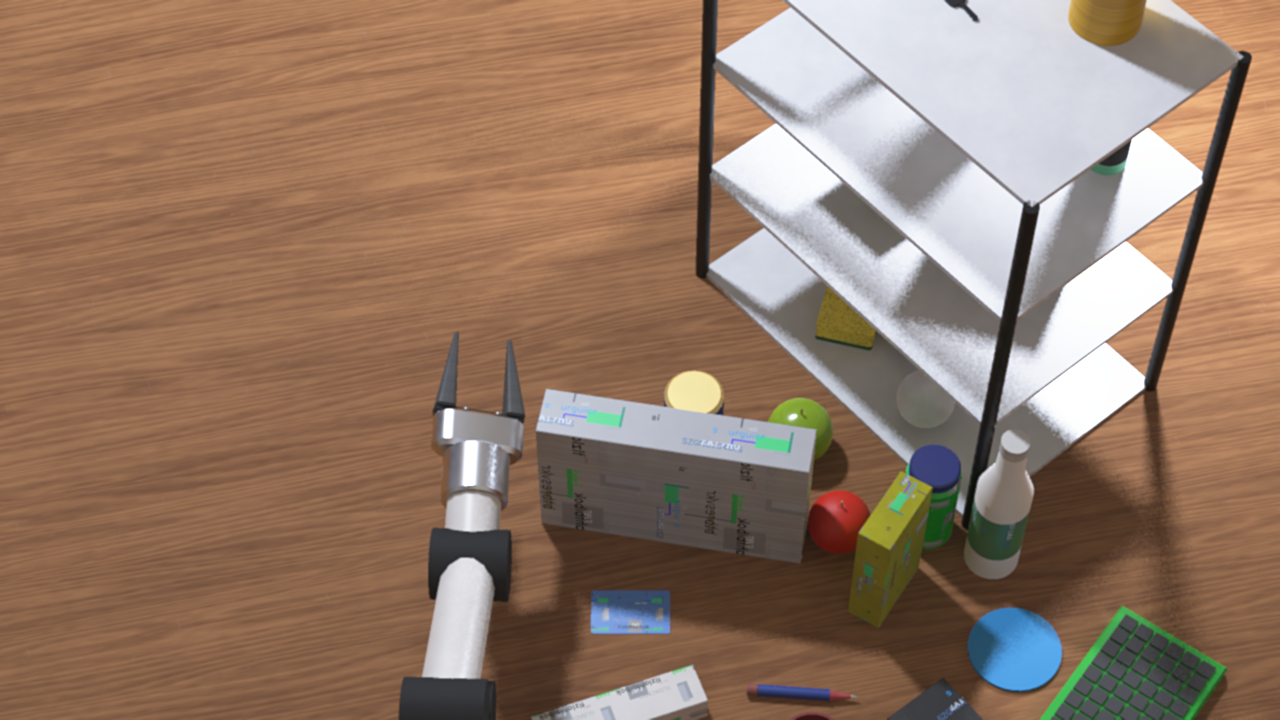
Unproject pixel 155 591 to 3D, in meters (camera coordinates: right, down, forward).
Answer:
(-0.532, 0.254, 2.798)

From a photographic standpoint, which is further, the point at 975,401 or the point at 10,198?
the point at 10,198

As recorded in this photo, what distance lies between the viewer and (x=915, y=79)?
2.473 m

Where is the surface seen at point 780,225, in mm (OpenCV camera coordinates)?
(157, -150, 2844)

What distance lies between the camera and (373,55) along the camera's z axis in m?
3.249

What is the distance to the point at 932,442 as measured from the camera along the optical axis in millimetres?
2900

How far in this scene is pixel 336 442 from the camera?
9.547ft

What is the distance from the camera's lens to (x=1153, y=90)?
2464 millimetres

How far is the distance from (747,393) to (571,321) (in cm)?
23.0

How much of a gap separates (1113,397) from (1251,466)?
0.569 feet

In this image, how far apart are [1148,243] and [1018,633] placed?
1.883 feet

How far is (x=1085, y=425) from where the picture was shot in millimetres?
2913

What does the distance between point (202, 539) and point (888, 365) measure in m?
0.810

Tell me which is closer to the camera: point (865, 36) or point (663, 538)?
point (865, 36)

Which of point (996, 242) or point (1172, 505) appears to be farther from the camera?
point (1172, 505)

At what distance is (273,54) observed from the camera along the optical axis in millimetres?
3250

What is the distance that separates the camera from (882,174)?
264.5 centimetres
